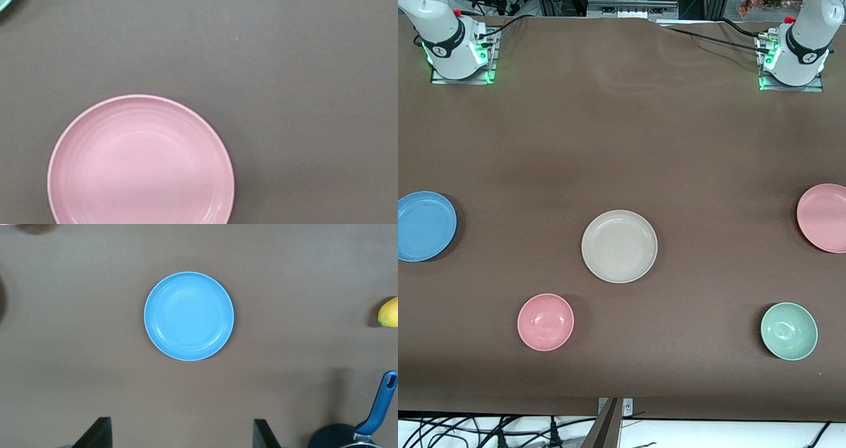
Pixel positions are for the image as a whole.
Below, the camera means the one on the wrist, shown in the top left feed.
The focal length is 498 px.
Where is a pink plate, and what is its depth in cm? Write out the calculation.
Position in the image: (141, 186)
Edge pixels: (48, 185), (234, 185)
Size in pixels = 234 - 48 = 186 px
Physical size: about 20.0 cm
Depth = focal length * physical size / size in pixels = 498 * 20.0 / 186 = 53.5 cm
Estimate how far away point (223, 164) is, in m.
0.531
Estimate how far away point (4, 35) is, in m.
0.514
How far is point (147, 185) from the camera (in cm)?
55.1
